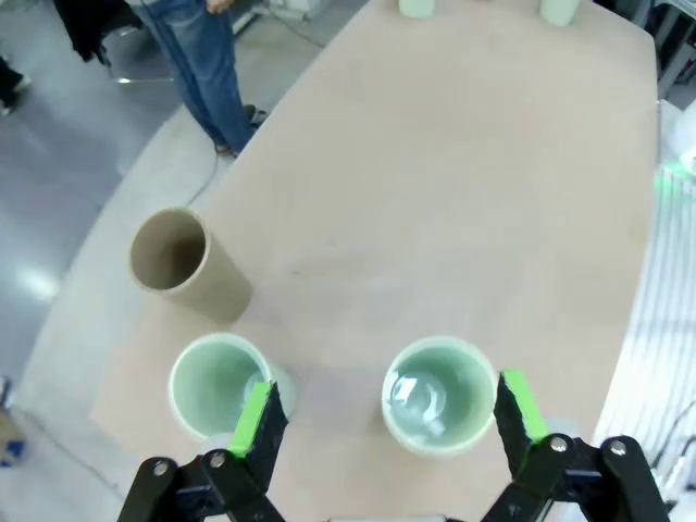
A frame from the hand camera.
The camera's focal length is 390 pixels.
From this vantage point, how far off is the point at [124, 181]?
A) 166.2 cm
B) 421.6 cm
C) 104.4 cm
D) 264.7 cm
A
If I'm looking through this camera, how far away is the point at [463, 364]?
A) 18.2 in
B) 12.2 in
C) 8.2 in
B
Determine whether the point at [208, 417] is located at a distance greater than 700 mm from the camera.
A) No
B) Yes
A
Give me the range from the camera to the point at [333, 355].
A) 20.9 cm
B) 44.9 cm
B
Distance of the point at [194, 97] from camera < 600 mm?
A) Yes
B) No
B
